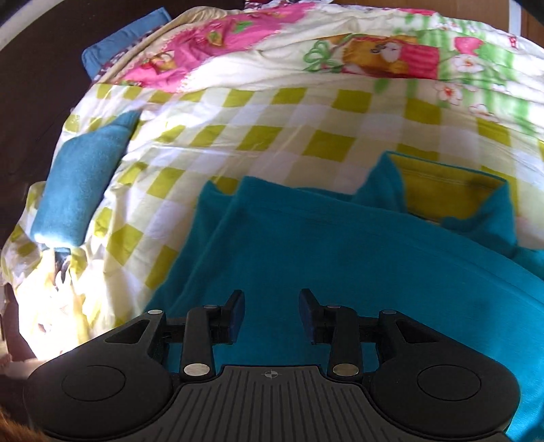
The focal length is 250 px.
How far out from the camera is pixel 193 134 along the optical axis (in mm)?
421

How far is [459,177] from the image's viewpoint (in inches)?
7.66

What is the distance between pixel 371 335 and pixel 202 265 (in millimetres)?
169

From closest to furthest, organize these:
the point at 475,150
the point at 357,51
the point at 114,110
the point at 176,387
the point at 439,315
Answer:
the point at 176,387, the point at 439,315, the point at 475,150, the point at 357,51, the point at 114,110

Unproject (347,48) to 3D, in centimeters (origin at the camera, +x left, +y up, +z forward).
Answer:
(-14.4, 35.6, 37.7)

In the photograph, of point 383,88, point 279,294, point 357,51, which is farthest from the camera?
point 357,51

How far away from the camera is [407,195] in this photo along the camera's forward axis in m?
0.204

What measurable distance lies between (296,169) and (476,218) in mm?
205

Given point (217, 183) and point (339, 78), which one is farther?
point (339, 78)

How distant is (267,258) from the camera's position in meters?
0.210

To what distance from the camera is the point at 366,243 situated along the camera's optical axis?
0.186 meters

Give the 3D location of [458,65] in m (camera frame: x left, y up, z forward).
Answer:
(-0.326, 0.296, 0.277)

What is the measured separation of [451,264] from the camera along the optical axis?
0.518ft

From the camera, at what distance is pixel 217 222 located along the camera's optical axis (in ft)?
0.789

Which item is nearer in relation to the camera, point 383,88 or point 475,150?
point 475,150

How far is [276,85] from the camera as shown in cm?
41.4

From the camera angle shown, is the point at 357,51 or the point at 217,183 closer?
the point at 217,183

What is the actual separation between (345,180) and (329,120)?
120 millimetres

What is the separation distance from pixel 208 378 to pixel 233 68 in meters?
0.553

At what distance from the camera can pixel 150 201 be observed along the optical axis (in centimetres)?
34.9

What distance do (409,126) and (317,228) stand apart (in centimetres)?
21.1

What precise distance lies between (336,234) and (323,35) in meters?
0.622

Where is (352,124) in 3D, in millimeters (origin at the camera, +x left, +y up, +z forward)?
(-109, 150, 311)
